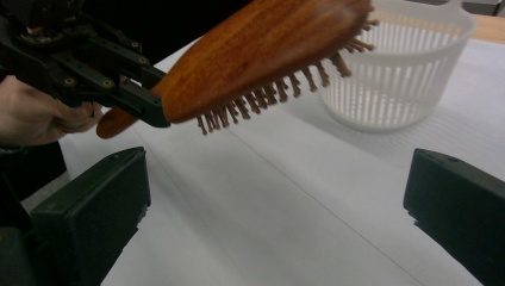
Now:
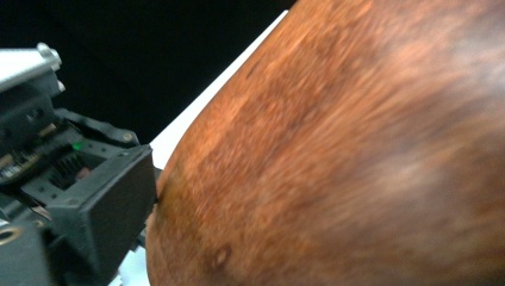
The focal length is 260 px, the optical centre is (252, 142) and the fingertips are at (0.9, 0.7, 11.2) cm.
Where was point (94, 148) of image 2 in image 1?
[108, 44]
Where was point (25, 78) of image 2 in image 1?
out of view
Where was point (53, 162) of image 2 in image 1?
[71, 46]
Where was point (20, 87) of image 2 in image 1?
out of view
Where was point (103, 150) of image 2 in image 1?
[115, 48]
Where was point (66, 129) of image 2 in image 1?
[85, 23]
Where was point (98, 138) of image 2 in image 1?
[110, 39]
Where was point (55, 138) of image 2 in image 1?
[78, 27]
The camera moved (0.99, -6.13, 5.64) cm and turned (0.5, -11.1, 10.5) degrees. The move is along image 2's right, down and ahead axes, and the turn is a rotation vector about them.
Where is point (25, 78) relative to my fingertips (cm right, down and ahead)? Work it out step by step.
Same point in image 1: out of view, so can't triangulate
Depth ≈ 13.3 cm
Right of the camera = (x − centre x) × depth / focal length = (25 − 252) × 13.3 / 260 = -11.6 cm
Down from the camera = (y − centre y) × depth / focal length = (78 − 142) × 13.3 / 260 = -3.3 cm
Offset = (right, down, depth) − fingertips = (-11.6, -3.3, 13.3) − (0.9, 0.7, 11.2) = (-12.5, -4.0, 2.1) cm
Would closing now pinch that exact spot? no
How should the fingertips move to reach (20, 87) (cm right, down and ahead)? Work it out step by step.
Same point in image 1: out of view, so can't triangulate
Depth ≈ 13.8 cm
Right of the camera = (x − centre x) × depth / focal length = (20 − 252) × 13.8 / 260 = -12.3 cm
Down from the camera = (y − centre y) × depth / focal length = (87 − 142) × 13.8 / 260 = -2.9 cm
Offset = (right, down, depth) − fingertips = (-12.3, -2.9, 13.8) − (0.9, 0.7, 11.2) = (-13.2, -3.6, 2.6) cm
Would closing now pinch that exact spot? no
